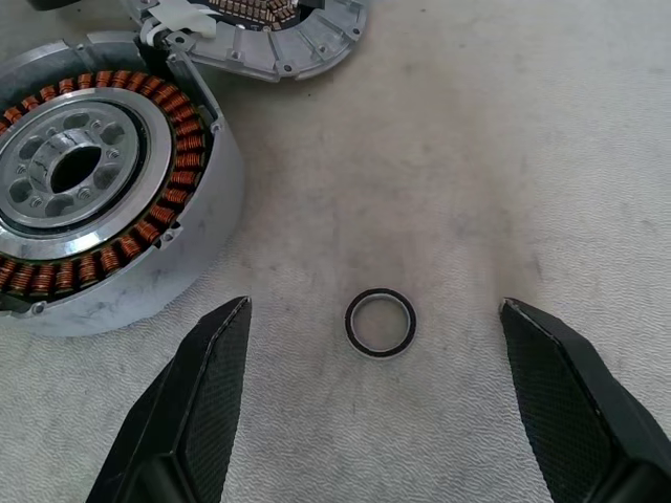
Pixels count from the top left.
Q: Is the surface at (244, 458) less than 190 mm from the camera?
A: Yes
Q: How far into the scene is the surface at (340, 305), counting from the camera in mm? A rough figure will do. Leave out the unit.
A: 118
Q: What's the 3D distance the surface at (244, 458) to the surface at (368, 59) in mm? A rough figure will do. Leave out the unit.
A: 138
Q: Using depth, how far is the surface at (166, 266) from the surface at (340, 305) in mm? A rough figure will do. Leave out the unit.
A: 48
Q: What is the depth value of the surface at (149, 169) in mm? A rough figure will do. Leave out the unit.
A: 113
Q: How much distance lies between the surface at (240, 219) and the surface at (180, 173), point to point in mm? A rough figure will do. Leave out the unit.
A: 25
